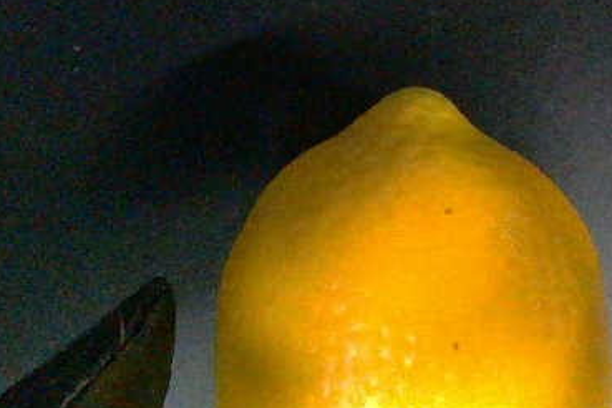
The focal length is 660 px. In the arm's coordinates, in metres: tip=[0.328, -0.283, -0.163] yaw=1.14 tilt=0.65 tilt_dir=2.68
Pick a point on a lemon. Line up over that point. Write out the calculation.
Lemon: at (418, 335)
Spot straight below the gripper: (443, 307)
Error right in the image ≈ -0.005 m
Error up in the image ≈ -0.001 m
Image right, in the arm's axes = (cos(yaw), sin(yaw)) = (cos(1.14), sin(1.14)) = (0.418, 0.909)
Image up, in the arm's axes = (-sin(yaw), cos(yaw)) = (-0.909, 0.418)
Move = error right × image right + error up × image up = -0.005 × (0.418, 0.909) + (-0.001) × (-0.909, 0.418) = (-0.001, -0.005) m
Target = tip + move = (0.328, -0.283) + (-0.001, -0.005) = (0.327, -0.288) m
Length of the move = √((-0.001)² + (-0.005)²) = 0.005 m
Lined up to begin with (within 0.02 m)? 0.005 < 0.02, so yes
